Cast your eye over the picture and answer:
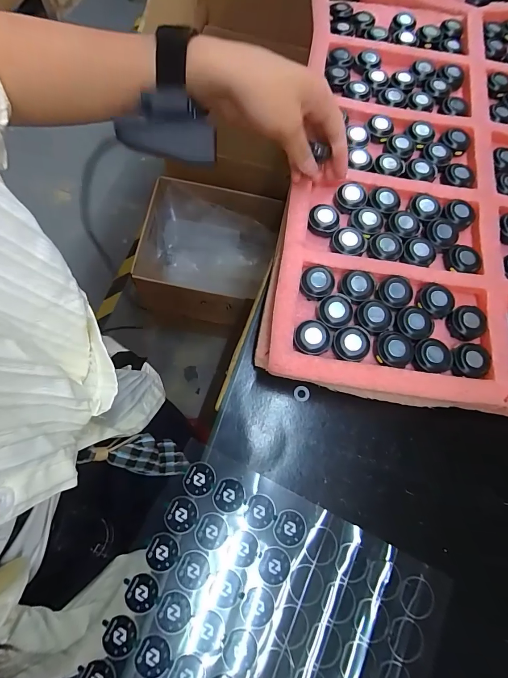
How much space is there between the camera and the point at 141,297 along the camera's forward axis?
2.637ft

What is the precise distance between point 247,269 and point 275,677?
88.0 centimetres

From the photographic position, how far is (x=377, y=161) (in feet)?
1.103

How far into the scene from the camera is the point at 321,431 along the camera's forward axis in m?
0.299

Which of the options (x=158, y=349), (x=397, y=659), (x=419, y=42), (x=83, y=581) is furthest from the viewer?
(x=158, y=349)

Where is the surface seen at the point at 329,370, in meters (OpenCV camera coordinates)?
(0.058, 0.025, 0.263)

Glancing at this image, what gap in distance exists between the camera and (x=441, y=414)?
307 mm

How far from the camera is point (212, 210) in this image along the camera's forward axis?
92.6cm

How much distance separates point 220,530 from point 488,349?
0.859 ft

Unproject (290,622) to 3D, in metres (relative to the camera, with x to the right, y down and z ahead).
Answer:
(0.027, 0.209, 0.251)

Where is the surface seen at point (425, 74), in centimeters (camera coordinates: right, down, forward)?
(19.1, -29.6, 38.1)

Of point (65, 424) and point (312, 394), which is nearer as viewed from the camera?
point (65, 424)

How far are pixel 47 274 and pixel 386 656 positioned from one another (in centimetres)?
36.6

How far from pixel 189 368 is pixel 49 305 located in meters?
0.798

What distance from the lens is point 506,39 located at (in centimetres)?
41.2

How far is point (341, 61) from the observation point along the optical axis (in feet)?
1.253

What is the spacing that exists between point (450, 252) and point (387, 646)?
320 millimetres

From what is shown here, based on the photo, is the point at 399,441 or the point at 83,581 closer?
the point at 399,441

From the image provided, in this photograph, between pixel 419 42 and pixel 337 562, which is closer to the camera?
pixel 337 562

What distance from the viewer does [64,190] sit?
123.4 cm

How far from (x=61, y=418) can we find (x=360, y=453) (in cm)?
24.3

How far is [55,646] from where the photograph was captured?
0.951 feet

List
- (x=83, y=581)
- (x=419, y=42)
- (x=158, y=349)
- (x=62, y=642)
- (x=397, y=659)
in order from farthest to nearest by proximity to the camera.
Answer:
(x=158, y=349) → (x=419, y=42) → (x=83, y=581) → (x=62, y=642) → (x=397, y=659)
